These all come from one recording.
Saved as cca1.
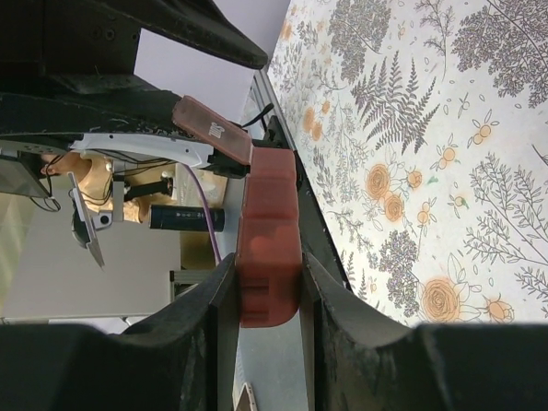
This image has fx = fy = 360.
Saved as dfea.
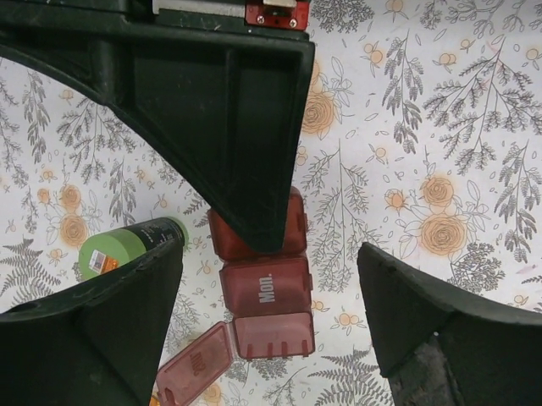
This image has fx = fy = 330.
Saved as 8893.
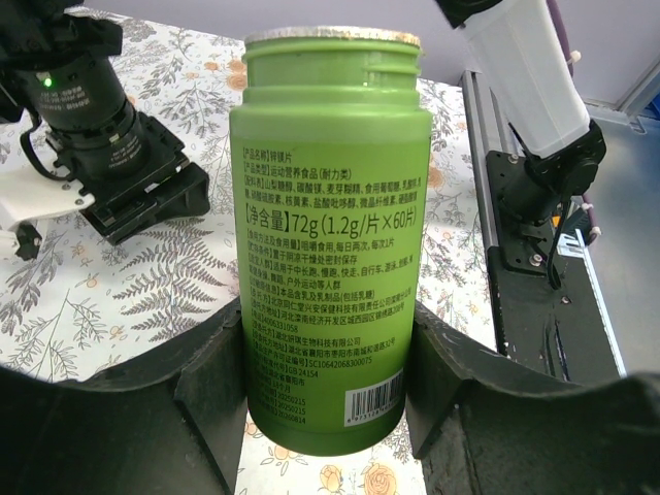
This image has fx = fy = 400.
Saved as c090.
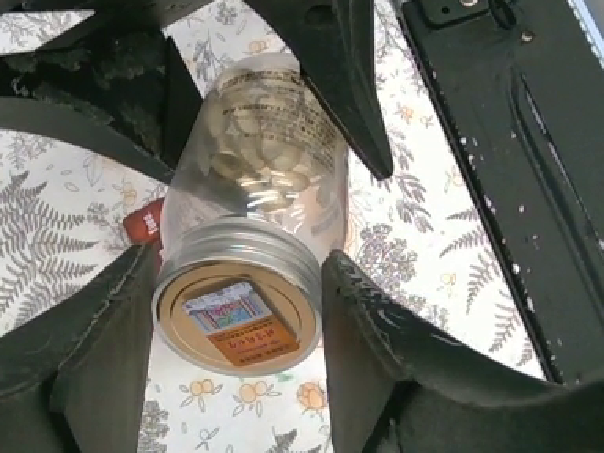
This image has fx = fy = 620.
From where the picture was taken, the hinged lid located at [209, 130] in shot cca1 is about 17 centimeters away.
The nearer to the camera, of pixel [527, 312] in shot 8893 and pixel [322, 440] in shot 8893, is pixel [322, 440] in shot 8893.
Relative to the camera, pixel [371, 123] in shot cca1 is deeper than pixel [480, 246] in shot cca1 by 14 centimeters.
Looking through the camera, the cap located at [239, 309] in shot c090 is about 14 centimeters away.
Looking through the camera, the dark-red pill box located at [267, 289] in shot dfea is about 15 centimeters away.
